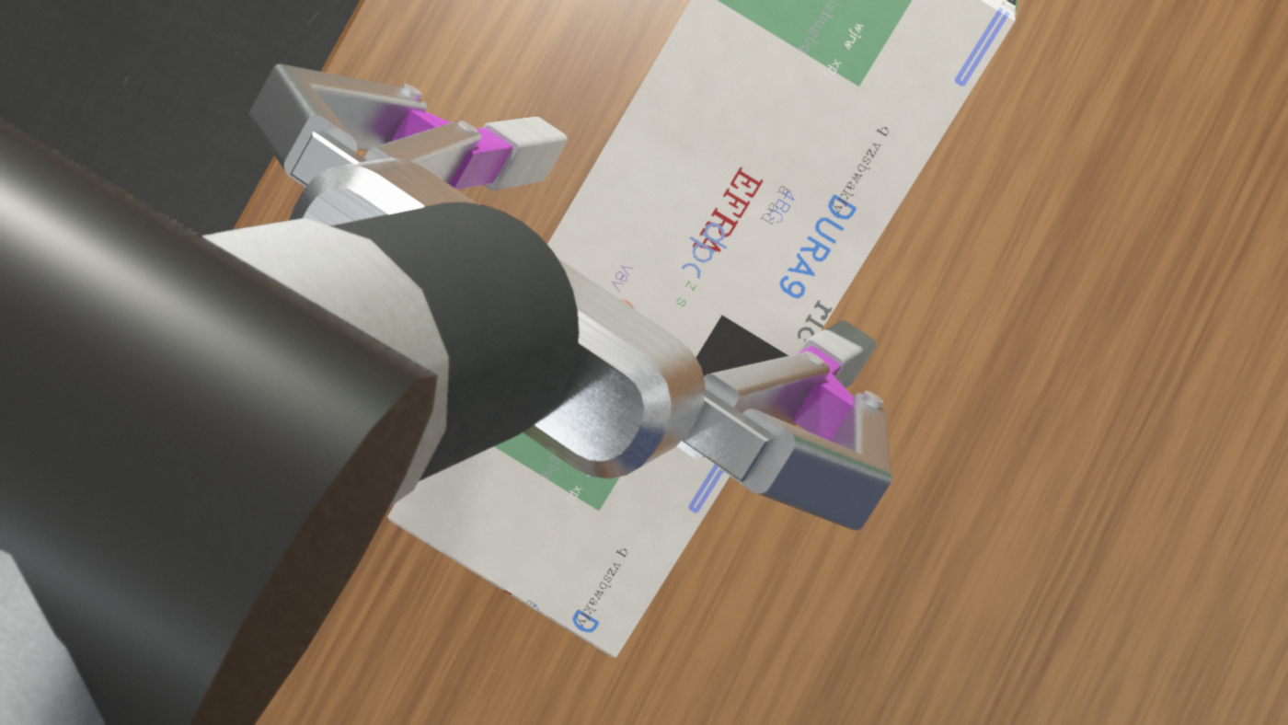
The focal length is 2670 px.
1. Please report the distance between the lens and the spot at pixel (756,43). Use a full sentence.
From the viewpoint of this photo, the spot at pixel (756,43) is 58.5 centimetres away.
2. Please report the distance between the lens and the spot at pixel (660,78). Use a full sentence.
From the viewpoint of this photo, the spot at pixel (660,78) is 59.0 centimetres away.
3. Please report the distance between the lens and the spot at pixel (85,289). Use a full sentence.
From the viewpoint of this photo, the spot at pixel (85,289) is 32.5 centimetres away.
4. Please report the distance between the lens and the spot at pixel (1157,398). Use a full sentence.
From the viewpoint of this photo, the spot at pixel (1157,398) is 91.9 centimetres away.
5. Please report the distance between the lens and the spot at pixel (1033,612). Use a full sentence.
From the viewpoint of this photo, the spot at pixel (1033,612) is 90.7 centimetres away.
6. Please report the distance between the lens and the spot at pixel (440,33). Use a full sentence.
From the viewpoint of this photo, the spot at pixel (440,33) is 93.8 centimetres away.
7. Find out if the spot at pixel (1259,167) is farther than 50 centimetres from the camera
Yes.
